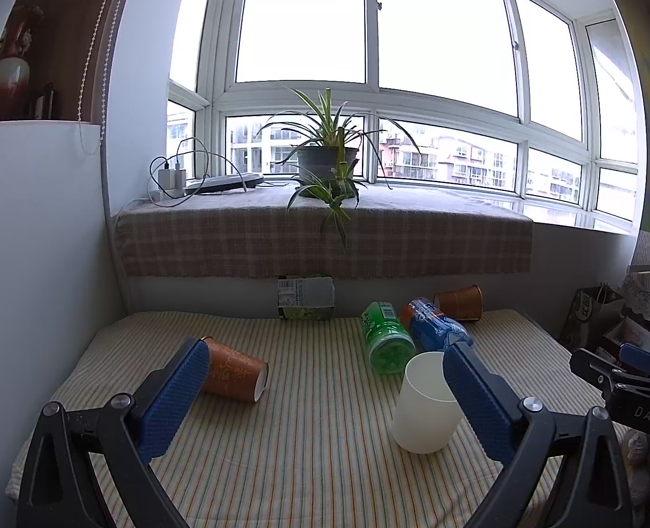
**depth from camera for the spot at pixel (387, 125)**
Close to 48.7 in.

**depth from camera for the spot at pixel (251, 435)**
Close to 10.4 in.

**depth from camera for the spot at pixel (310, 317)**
Close to 19.6 in.

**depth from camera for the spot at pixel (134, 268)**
Close to 20.1 in.

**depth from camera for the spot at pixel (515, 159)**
Close to 54.3 in.

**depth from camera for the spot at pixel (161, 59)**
Close to 21.9 in.

